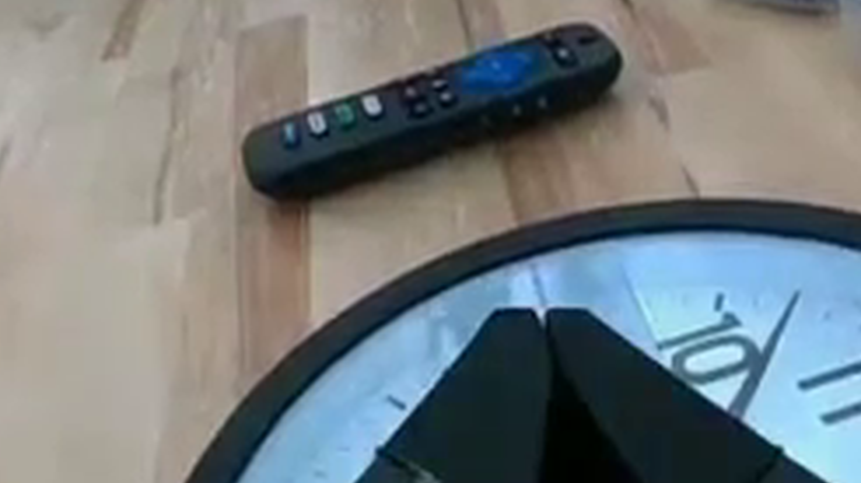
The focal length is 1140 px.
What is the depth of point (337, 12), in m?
0.536
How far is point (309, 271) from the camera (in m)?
0.368
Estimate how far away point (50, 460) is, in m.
0.319
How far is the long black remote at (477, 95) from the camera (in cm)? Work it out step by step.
Physical size ≈ 14.0 cm
Opposite edges: (246, 173), (618, 49)
Size in pixels = √((618 − 246)² + (173 − 49)²) = 392 px
Depth = focal length × physical size ÷ size in pixels = 1140 × 14.0 ÷ 392 = 40.7 cm
